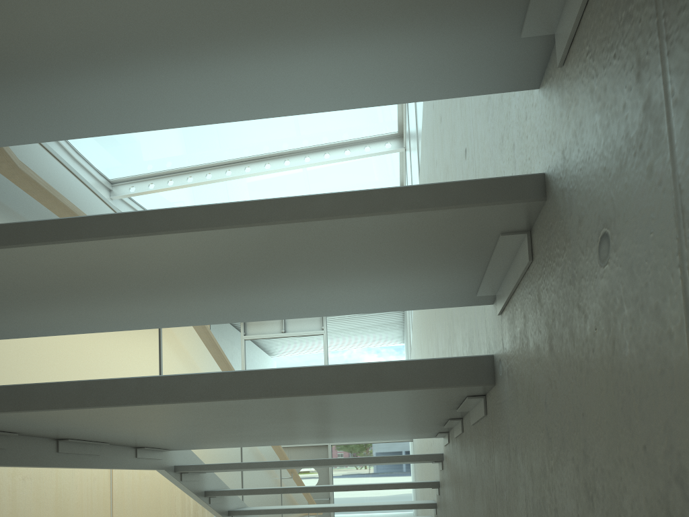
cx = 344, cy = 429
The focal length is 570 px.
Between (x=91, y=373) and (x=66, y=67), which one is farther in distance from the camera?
(x=91, y=373)

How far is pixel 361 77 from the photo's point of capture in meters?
0.75

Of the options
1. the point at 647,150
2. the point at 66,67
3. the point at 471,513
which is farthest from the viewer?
the point at 471,513

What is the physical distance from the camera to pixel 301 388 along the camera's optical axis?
132 cm

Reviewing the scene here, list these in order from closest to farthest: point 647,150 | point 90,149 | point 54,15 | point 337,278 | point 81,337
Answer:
1. point 647,150
2. point 54,15
3. point 337,278
4. point 81,337
5. point 90,149

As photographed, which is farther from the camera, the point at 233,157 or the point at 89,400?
the point at 233,157

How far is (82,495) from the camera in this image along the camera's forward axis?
802 cm

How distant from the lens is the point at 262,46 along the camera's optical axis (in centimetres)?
69

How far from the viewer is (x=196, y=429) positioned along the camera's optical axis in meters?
2.02

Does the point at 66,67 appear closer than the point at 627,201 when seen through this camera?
No

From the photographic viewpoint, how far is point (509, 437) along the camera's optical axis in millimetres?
1138

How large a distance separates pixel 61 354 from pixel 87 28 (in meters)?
1.81

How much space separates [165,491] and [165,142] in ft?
19.5

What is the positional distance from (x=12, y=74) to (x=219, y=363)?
3.22 m

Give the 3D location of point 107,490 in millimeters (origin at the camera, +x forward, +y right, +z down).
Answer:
(8715, -3606, 925)

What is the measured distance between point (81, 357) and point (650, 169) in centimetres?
235

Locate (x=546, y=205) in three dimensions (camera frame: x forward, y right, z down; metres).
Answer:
(0.78, 0.28, -0.31)

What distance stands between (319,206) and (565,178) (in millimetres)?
326

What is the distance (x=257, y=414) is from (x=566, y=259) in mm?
1080

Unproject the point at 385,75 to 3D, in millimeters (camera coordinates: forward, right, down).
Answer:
(747, 53, -463)

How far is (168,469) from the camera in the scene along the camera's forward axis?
3168mm

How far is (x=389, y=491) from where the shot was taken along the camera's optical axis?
1301 cm

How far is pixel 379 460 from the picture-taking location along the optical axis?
313 cm
